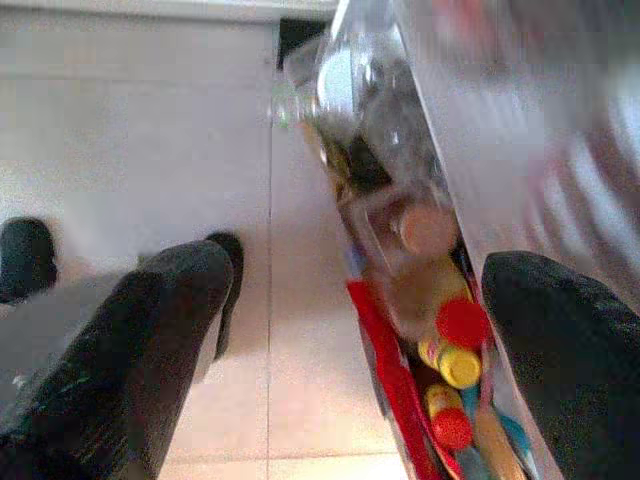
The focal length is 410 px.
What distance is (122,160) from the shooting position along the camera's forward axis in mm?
600

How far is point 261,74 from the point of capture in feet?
1.98

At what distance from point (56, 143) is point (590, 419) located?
27.51 inches

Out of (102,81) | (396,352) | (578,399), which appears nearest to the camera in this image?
(578,399)

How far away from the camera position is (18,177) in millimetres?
592

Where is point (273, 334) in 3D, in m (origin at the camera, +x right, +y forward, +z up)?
(-0.072, 0.630, -0.153)

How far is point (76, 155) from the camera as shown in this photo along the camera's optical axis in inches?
23.39

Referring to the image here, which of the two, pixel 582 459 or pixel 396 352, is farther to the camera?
pixel 396 352

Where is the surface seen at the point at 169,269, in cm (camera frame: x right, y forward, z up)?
(-2.9, 7.9, -0.6)

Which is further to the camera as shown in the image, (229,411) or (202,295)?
(229,411)

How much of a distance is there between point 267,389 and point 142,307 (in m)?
0.62

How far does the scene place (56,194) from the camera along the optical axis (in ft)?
1.96

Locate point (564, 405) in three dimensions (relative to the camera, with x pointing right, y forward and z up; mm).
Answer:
(45, 74, -31)

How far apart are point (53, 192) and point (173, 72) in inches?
9.90

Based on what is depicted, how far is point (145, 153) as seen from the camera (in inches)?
23.69

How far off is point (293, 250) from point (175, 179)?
0.21 meters

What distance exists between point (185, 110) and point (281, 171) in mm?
168

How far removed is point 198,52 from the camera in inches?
23.44

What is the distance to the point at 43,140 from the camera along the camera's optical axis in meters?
0.59

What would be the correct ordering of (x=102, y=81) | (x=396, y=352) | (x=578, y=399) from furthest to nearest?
(x=102, y=81) > (x=396, y=352) > (x=578, y=399)

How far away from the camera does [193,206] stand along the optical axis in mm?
615

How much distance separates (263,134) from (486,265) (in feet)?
1.79
